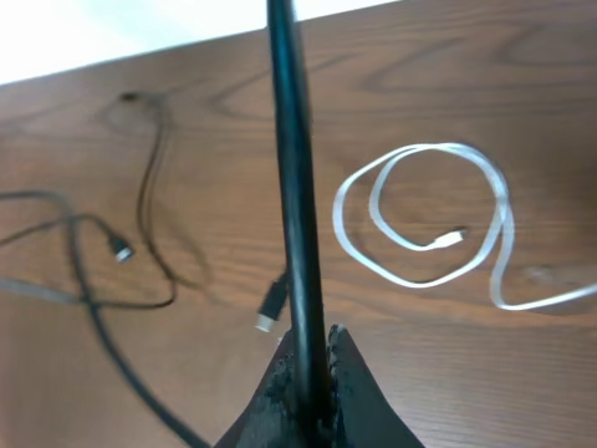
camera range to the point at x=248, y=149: 47.0 cm
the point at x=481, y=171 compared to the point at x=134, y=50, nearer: the point at x=481, y=171
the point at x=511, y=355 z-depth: 30.8 cm
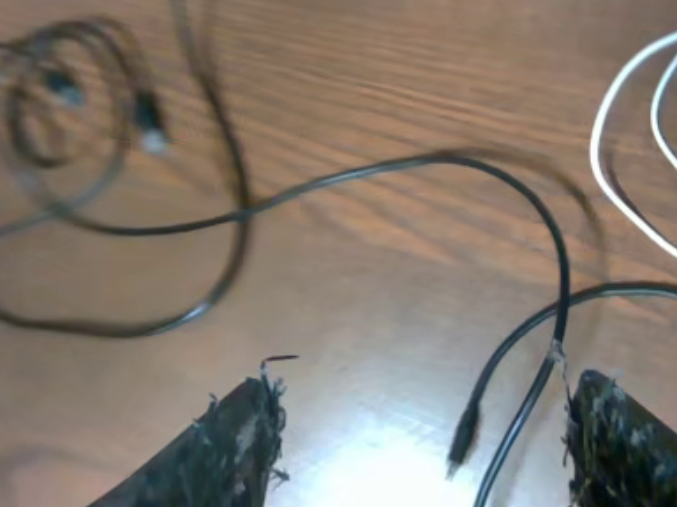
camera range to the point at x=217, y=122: 38.5 cm
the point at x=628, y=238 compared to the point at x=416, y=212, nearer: the point at x=628, y=238
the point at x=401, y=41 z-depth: 33.8 cm
